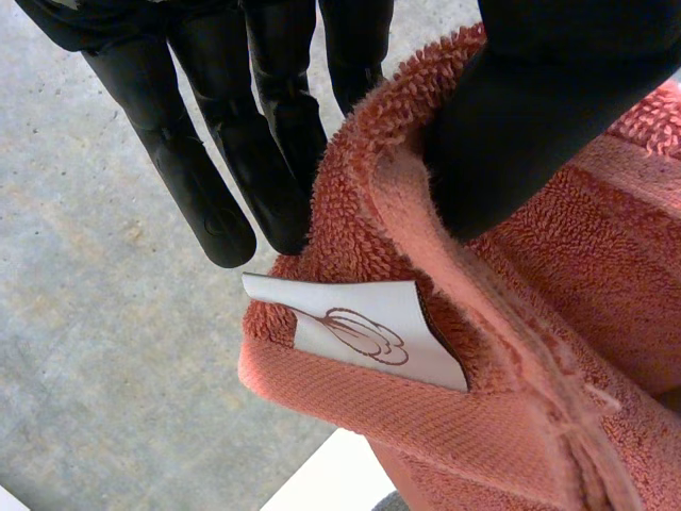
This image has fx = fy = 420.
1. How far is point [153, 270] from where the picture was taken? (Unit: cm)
55.9
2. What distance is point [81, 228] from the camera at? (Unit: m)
0.538
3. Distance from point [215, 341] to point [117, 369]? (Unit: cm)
12.9
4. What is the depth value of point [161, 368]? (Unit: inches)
22.1
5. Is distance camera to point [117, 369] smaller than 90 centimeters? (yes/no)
Yes.
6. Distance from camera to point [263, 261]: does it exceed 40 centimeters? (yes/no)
Yes.
